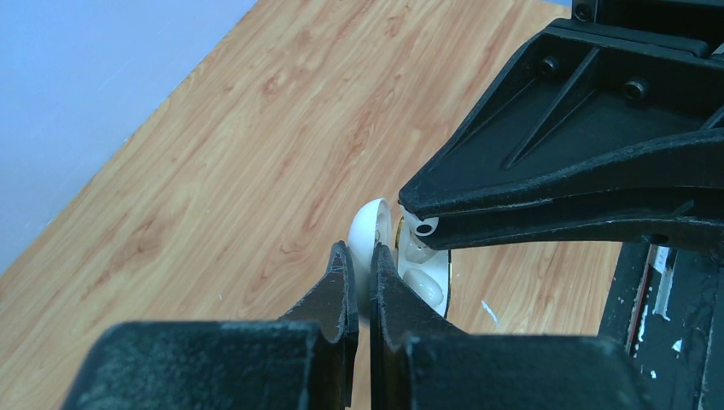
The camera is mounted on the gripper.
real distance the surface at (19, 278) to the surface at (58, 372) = 16 cm
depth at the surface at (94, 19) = 48 cm
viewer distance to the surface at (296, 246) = 48 cm
